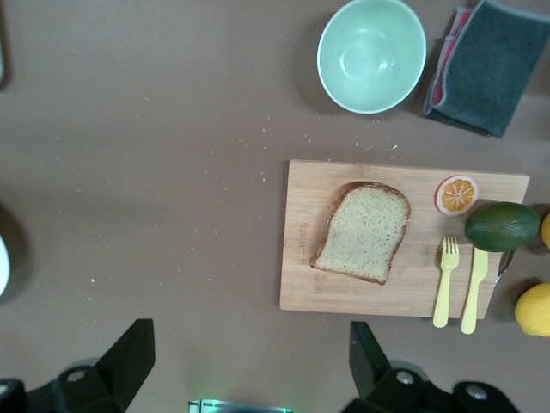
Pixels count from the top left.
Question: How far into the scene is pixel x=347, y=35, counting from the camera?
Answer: Depth: 385 millimeters.

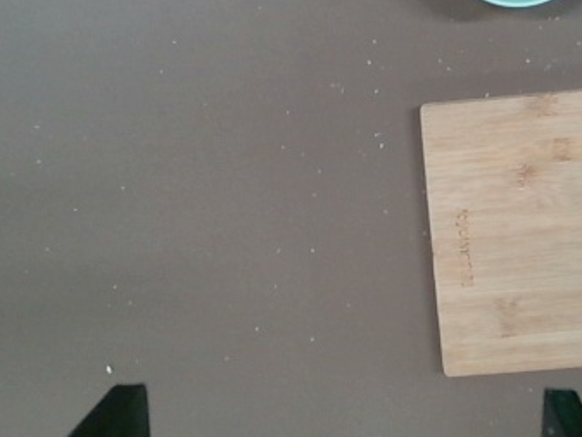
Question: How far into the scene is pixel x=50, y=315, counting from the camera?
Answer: Depth: 641 millimeters.

